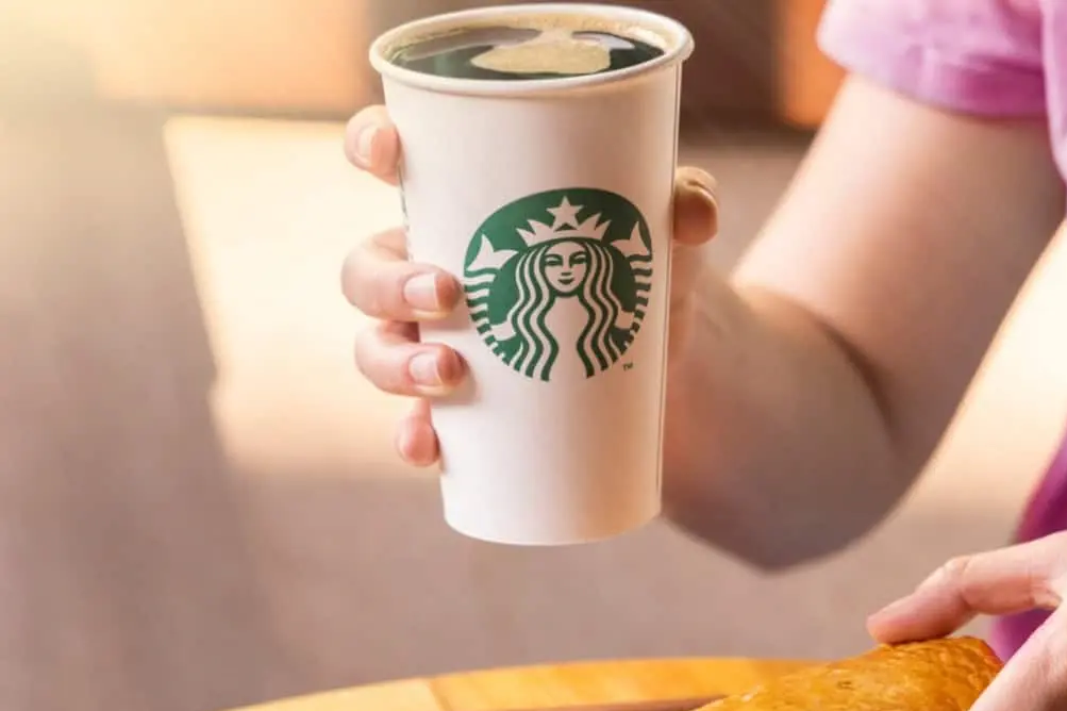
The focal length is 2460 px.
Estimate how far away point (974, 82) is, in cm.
88.2
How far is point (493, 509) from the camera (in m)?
0.719
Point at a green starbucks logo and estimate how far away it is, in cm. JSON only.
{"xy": [560, 281], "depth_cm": 67.1}
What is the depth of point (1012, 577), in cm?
72.2
